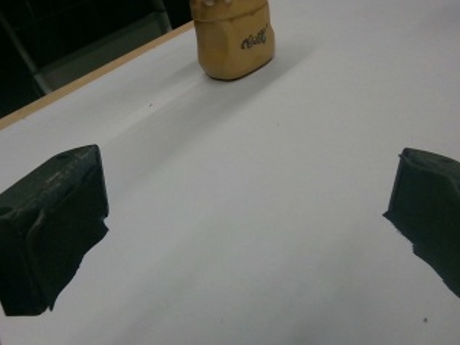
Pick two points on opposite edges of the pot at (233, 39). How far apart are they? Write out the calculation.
Physical span ≈ 8.0 cm
Edge pixels: (197, 42), (273, 31)
Span in the image = √((273 − 197)² + (42 − 31)²) = 77 px
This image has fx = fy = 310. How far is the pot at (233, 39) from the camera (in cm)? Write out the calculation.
Depth = focal length × physical span ÷ span in the image = 310 × 8.0 ÷ 77 = 32.2 cm
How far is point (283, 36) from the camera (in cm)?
38.5
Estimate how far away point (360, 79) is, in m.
0.275
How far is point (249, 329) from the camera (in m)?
0.140
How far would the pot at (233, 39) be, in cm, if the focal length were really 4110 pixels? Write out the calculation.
Depth = focal length × physical span ÷ span in the image = 4110 × 8.0 ÷ 77 = 427.0 cm
